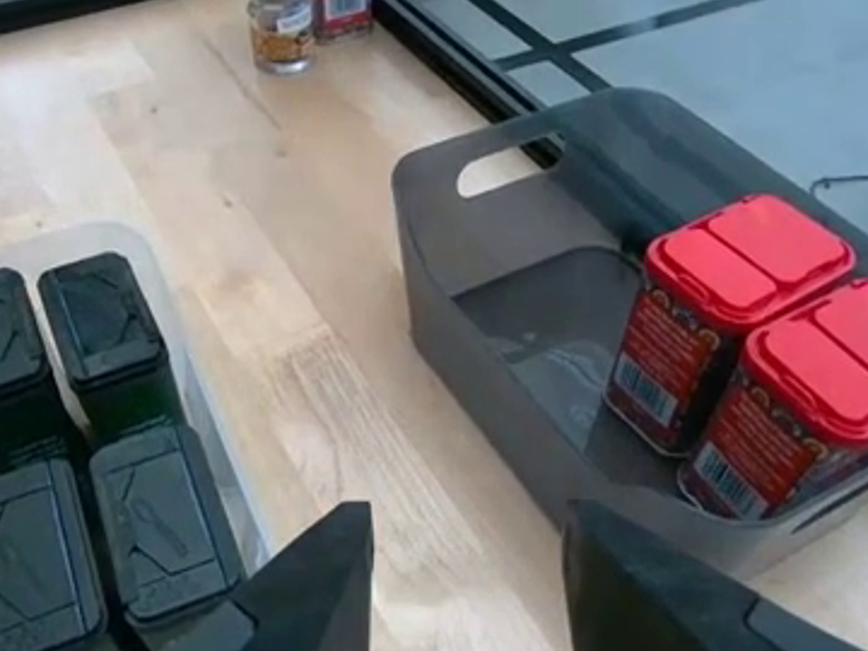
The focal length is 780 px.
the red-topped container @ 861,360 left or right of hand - right
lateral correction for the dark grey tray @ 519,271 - right
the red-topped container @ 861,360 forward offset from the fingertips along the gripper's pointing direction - 13.5cm
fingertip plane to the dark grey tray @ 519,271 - 29.1cm
